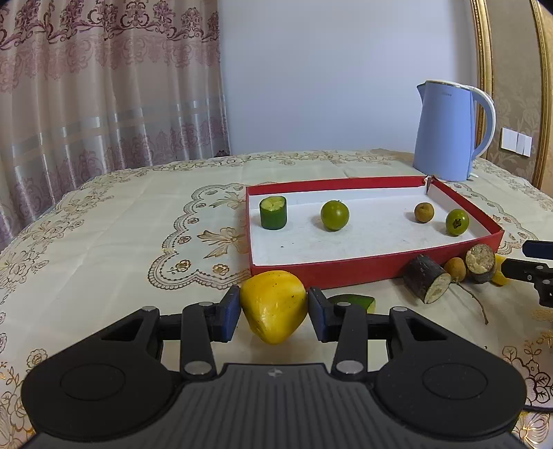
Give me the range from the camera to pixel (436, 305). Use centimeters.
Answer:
19.5 centimeters
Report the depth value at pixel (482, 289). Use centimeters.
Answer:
20.0 centimeters
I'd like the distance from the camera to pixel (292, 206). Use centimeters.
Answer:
37.4 centimeters
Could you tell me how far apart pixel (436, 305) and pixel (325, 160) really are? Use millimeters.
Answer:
464 millimeters
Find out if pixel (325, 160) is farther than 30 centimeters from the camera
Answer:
Yes
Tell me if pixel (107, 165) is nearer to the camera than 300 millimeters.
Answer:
No
